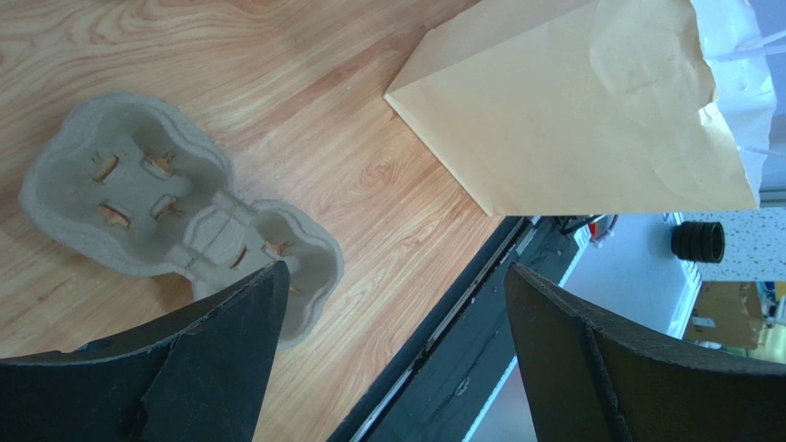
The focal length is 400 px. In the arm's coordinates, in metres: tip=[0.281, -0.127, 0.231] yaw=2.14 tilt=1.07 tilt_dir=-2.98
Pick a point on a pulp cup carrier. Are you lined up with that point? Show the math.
Pulp cup carrier: pixel (175, 216)
Spot straight below the gripper: (241, 260)
Offset right in the picture ≈ -0.051 m
Offset up in the picture ≈ 0.033 m
Picture right, in the arm's axes = (cos(yaw), sin(yaw)) = (cos(2.14), sin(2.14)) = (-0.539, 0.842)
Picture up, in the arm's axes = (-sin(yaw), cos(yaw)) = (-0.842, -0.539)
Move = offset right * picture right + offset up * picture up = -0.051 * (-0.539, 0.842) + 0.033 * (-0.842, -0.539) = (0.000, -0.061) m
Target = tip + move = (0.281, -0.127) + (0.000, -0.061) = (0.281, -0.188) m
Length of the move = sqrt(0.000^2 + (-0.061)^2) = 0.061 m
Lined up (within 0.02 m)? 0.061 >= 0.02, so no
